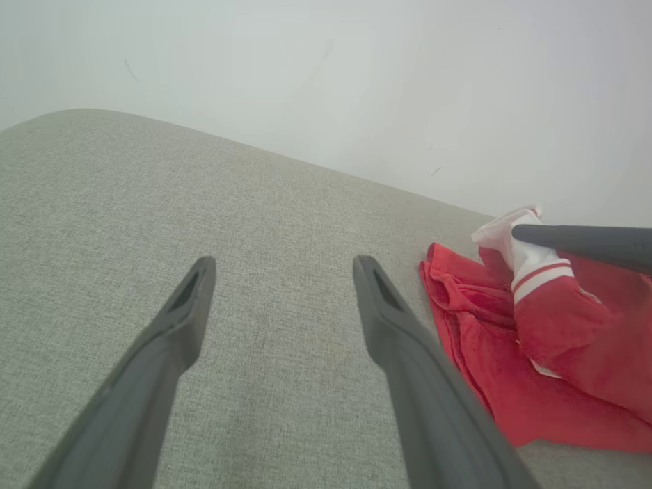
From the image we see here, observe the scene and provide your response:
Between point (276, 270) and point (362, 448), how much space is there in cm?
13.0

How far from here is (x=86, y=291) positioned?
0.19m

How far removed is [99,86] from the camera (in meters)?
0.54

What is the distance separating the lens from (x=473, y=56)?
57.4 cm

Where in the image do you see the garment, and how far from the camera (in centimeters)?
(565, 368), 23.5 centimeters

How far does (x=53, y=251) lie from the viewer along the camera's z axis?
0.669 ft

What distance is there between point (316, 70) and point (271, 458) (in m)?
0.56

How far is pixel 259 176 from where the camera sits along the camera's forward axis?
373 mm

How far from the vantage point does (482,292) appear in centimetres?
28.0

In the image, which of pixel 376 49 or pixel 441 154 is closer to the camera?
pixel 376 49

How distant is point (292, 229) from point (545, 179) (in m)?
0.61

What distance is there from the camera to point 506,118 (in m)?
0.63

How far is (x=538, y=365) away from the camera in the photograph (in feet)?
0.80

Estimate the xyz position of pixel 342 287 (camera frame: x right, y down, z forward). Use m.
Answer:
(0.012, 0.033, 0.263)

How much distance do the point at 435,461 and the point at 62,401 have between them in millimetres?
177

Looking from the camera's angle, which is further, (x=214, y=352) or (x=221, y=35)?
(x=221, y=35)

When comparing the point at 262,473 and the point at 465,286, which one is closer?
the point at 262,473

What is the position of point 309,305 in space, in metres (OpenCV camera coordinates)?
(-0.012, 0.043, 0.239)
